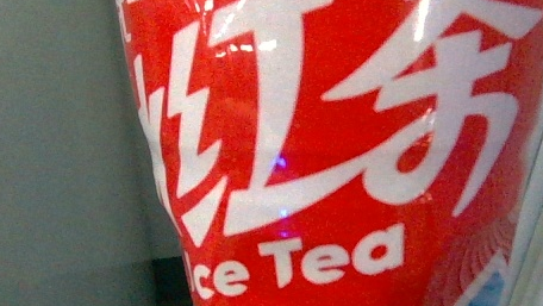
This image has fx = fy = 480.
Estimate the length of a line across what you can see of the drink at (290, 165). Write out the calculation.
Real size ≈ 5.2 cm
Endpoints: (154, 165), (524, 165)
Apparent size = 524 − 154 = 370 px
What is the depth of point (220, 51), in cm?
6.1
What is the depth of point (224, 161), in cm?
6.3
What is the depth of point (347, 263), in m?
0.061
